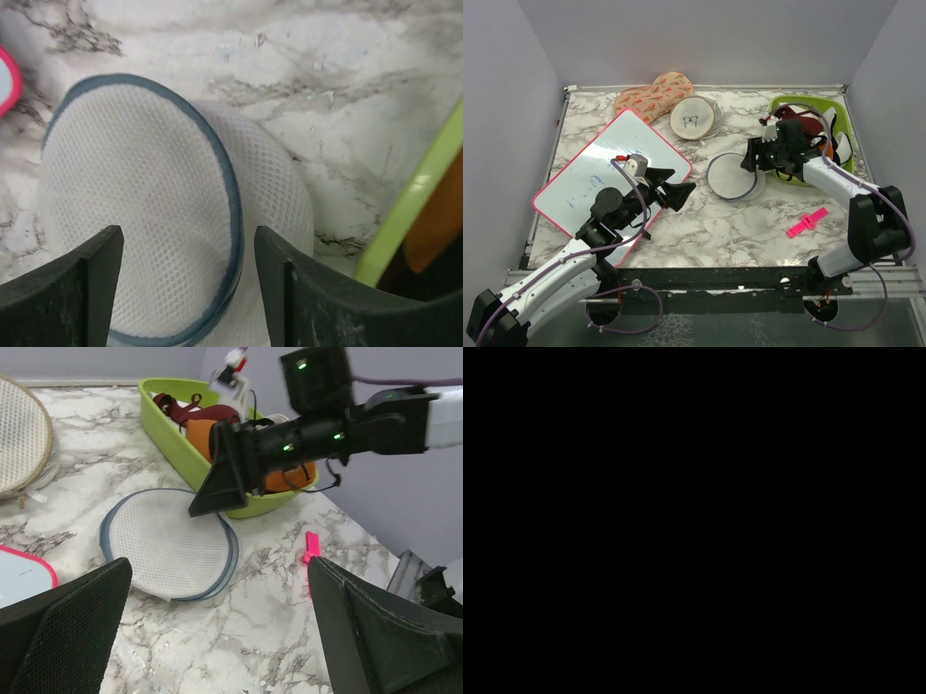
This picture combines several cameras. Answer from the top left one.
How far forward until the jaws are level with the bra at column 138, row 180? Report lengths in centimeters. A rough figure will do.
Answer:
5 cm
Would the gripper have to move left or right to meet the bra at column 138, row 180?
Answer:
Left
